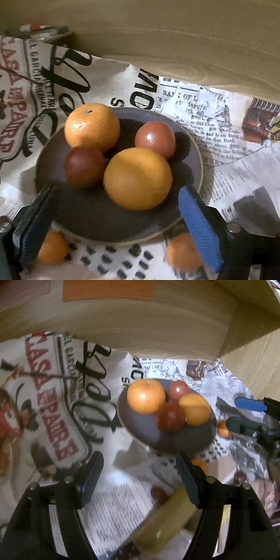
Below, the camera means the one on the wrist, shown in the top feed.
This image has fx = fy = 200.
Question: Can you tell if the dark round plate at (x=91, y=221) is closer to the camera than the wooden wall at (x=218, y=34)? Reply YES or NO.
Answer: YES.

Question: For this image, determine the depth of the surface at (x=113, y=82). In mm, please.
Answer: 315 millimetres.

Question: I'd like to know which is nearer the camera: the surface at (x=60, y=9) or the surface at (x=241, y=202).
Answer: The surface at (x=241, y=202).

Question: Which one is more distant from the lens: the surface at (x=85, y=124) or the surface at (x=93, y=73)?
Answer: The surface at (x=93, y=73).

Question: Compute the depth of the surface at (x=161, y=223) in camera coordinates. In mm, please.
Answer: 167 millimetres.

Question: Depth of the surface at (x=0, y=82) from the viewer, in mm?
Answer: 286 millimetres.

